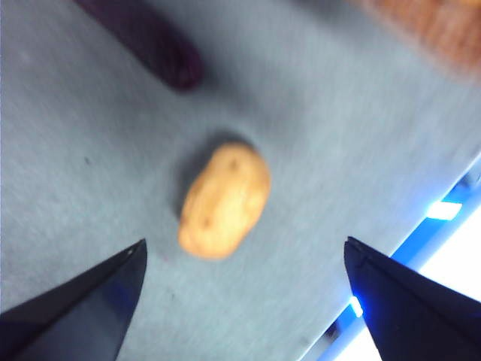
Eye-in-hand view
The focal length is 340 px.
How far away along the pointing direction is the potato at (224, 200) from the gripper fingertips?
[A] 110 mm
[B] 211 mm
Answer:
A
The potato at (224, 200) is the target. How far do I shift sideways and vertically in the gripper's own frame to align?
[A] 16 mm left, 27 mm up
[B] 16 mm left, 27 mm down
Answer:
B
